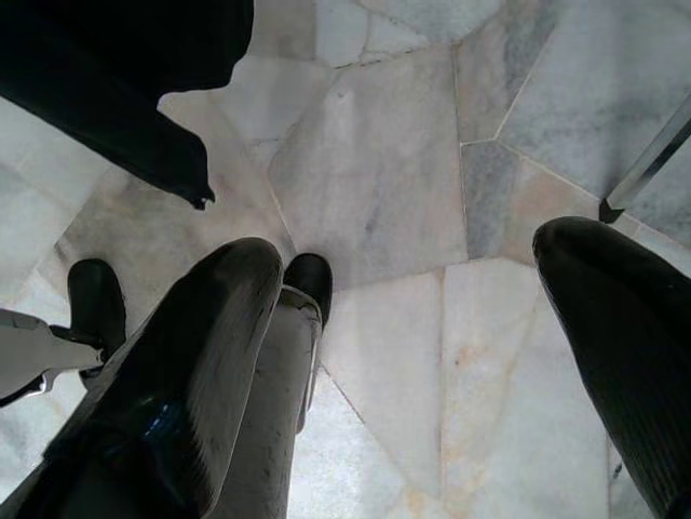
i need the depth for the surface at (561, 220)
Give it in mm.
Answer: Approx. 96 mm
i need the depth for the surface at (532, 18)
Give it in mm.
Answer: Approx. 638 mm
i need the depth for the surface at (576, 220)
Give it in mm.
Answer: Approx. 94 mm
